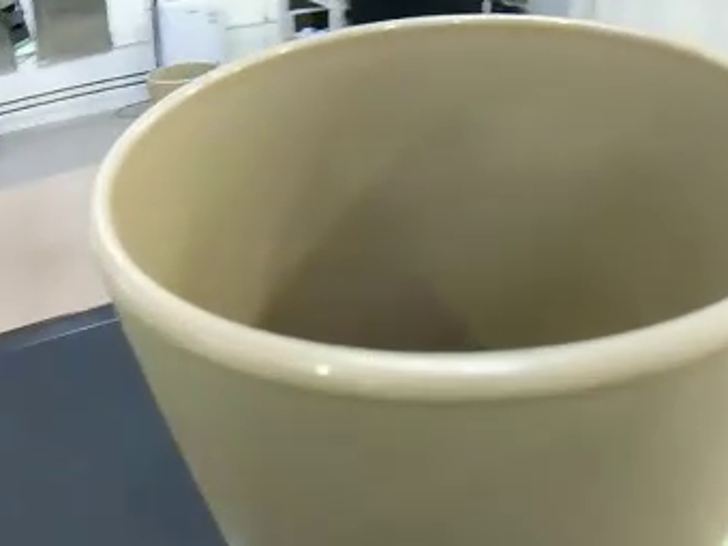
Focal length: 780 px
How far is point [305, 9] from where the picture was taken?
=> 3421 mm
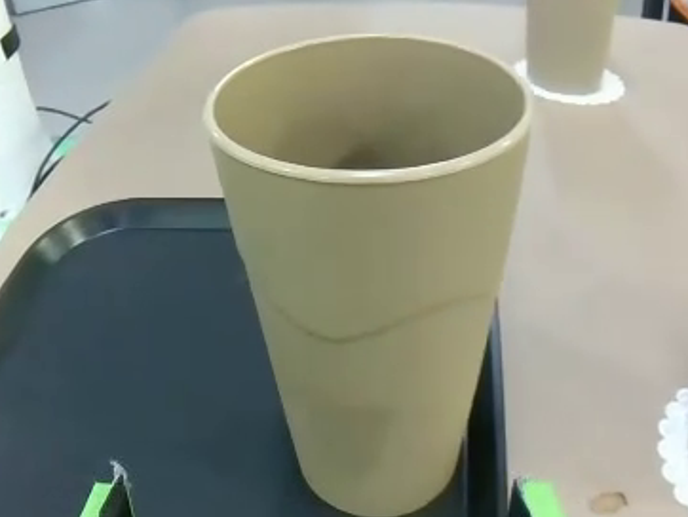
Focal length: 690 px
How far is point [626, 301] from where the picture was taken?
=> 338 mm
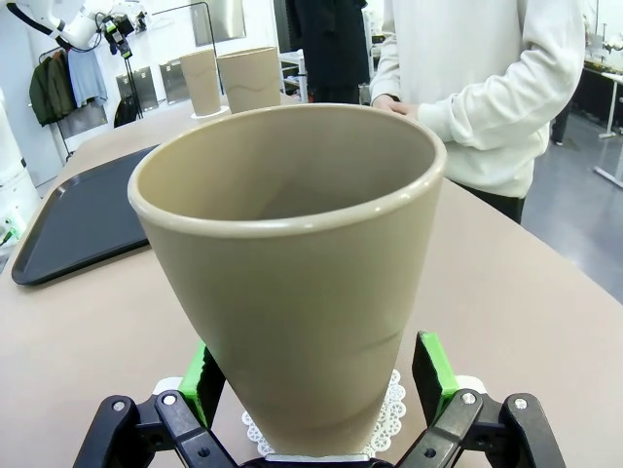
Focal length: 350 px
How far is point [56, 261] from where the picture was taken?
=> 335 mm
